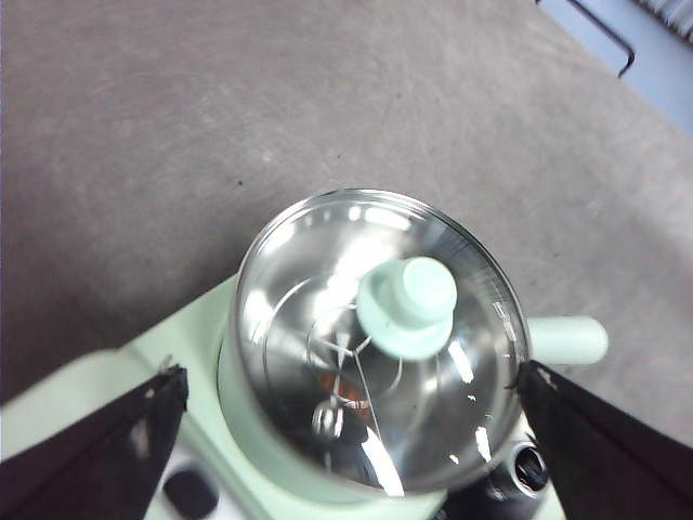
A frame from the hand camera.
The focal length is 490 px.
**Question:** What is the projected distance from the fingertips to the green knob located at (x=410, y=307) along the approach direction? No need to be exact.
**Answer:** 3 in.

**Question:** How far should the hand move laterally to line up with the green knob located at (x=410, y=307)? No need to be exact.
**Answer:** Right: 1 in.

